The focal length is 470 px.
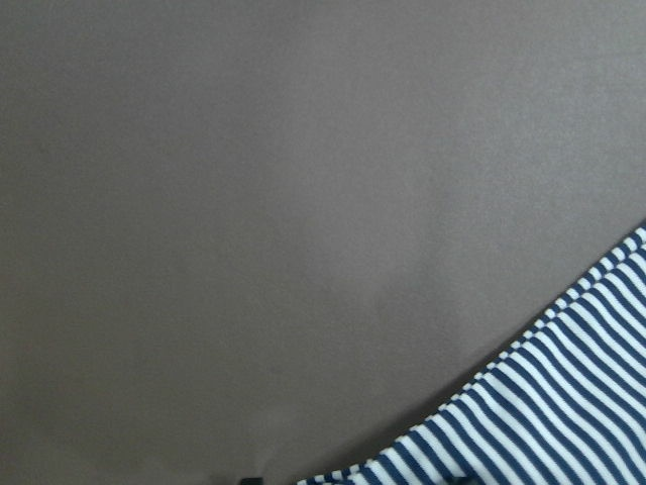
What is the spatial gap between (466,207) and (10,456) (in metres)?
0.176

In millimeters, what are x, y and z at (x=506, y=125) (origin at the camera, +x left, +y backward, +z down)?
(-69, -178, -45)

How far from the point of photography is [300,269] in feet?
0.542

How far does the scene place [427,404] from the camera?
0.166m

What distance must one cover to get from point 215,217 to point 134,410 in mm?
69

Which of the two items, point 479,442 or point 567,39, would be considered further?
point 567,39

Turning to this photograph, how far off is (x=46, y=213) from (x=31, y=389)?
58 mm

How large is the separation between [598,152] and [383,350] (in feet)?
0.373

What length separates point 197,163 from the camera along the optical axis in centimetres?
16.4

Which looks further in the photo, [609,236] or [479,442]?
[609,236]

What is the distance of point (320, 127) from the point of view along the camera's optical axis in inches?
6.70

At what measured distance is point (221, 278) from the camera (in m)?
0.162

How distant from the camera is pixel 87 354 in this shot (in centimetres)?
15.5

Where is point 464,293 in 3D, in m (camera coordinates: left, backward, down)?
(-0.051, -0.171, 0.018)

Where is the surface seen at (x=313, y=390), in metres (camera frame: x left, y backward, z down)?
(0.003, -0.162, 0.050)

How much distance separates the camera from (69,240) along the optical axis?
15.8cm

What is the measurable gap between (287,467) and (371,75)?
0.142 m

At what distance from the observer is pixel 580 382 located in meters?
0.167

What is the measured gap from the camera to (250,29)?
17.1cm

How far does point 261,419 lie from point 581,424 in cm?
11.1

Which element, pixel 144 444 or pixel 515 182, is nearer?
pixel 144 444
